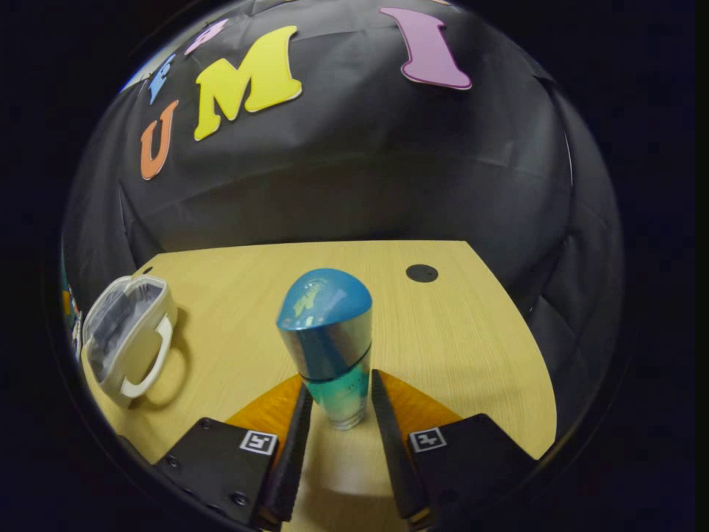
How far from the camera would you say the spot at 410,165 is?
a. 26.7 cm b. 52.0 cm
b
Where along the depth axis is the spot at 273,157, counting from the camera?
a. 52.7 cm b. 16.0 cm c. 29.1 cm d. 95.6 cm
a
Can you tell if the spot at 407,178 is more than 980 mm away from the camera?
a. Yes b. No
b
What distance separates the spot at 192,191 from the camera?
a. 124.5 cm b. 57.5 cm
b
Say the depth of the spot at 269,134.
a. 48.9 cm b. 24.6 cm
a
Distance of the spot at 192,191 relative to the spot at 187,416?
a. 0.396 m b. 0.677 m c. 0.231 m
b
